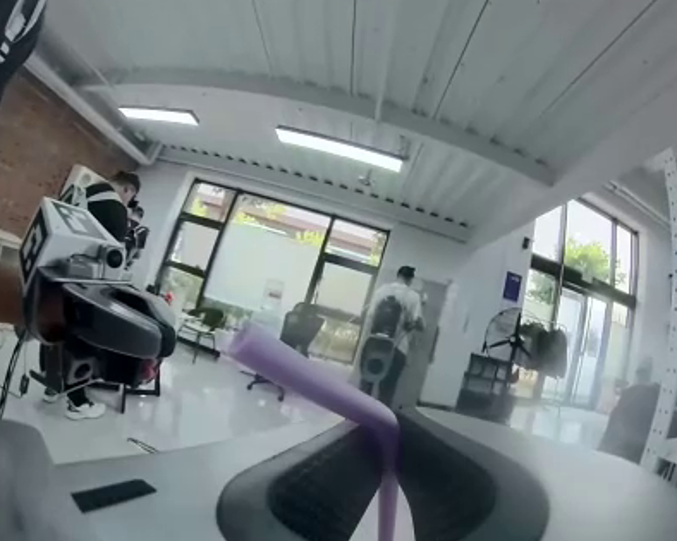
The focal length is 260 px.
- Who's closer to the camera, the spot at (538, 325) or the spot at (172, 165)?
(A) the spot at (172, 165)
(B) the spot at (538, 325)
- B
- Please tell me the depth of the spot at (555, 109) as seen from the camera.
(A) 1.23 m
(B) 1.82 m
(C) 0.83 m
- A
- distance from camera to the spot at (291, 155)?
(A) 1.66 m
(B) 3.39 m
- B
